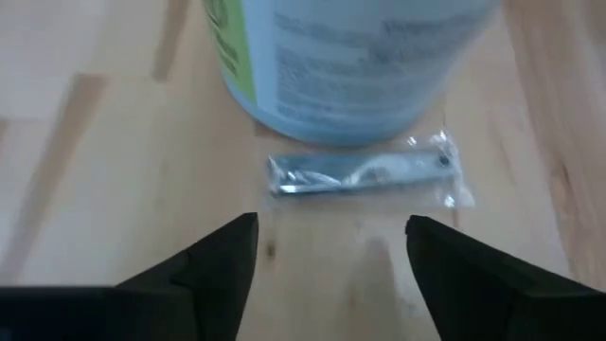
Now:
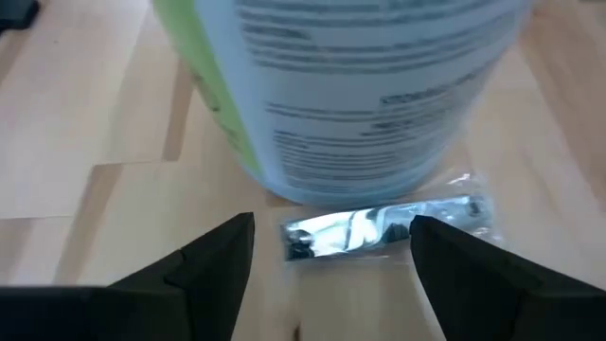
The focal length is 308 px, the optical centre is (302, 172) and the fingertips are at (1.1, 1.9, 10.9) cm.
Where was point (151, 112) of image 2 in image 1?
[140, 27]
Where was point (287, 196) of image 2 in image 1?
[275, 127]
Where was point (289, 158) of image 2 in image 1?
[287, 82]
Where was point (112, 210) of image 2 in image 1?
[94, 123]
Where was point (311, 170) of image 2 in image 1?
[306, 98]
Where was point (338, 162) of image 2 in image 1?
[332, 92]
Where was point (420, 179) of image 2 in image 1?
[402, 126]
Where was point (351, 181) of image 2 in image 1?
[341, 115]
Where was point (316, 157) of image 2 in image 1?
[313, 84]
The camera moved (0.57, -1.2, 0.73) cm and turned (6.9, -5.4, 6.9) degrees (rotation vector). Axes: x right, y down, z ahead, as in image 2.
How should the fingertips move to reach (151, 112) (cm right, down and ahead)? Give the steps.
In image 1: (140, 27)
Lens distortion: small
Corrected for the turn = (140, 27) rotated by (-6.9, 5.4, -6.9) degrees = (169, 92)
Shift in y = 92 - 112 = -20 px
Pixels from centre = 92 - 172 = -80 px
Depth = (focal length * move down - pixels from centre * move ahead) / shift = (308 * (-1.2) - (-80) * 0.73) / (-20) = (-369.6 - (-58.4)) / (-20) = -311.2 / (-20) = 15.6 cm
Right of the camera ~ -7.8 cm
Down from the camera ~ -3.1 cm
Offset = (right, down, depth) - fingertips = (-7.8, -3.1, 15.6) - (1.1, 1.9, 10.9) = (-8.9, -5.0, 4.7) cm
Between the fingers? no
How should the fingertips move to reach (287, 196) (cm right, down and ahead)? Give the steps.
In image 1: (275, 127)
Lens distortion: small
Corrected for the turn = (275, 127) rotated by (-6.9, 5.4, -6.9) degrees = (301, 166)
Shift in y = 166 - 196 = -30 px
Pixels from centre = 166 - 172 = -6 px
Depth = (focal length * move down - pixels from centre * move ahead) / shift = (308 * (-1.2) - (-6) * 0.73) / (-30) = (-369.6 - (-4.38)) / (-30) = -365.22 / (-30) = 12.2 cm
Right of the camera = (x - centre x) * depth / focal length = (287 - 302) * 12.2 / 308 = -0.6 cm
Down from the camera = (y - centre y) * depth / focal length = (196 - 172) * 12.2 / 308 = 1.0 cm
Offset = (right, down, depth) - fingertips = (-0.6, 1.0, 12.2) - (1.1, 1.9, 10.9) = (-1.7, -0.9, 1.3) cm
Between the fingers? no
